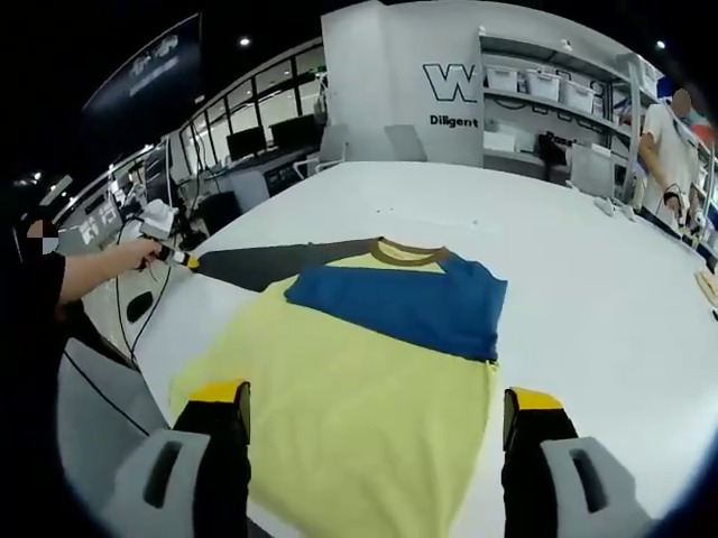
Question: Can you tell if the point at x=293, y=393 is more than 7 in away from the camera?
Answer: Yes.

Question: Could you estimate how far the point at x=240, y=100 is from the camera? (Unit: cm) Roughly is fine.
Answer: 302 cm.

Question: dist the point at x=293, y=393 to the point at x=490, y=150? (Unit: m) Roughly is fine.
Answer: 2.08 m.

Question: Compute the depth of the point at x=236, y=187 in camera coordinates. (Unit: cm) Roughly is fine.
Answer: 205 cm.

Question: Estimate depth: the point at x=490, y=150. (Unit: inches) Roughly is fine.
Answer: 61 in.

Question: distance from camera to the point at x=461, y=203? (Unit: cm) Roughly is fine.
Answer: 56 cm.

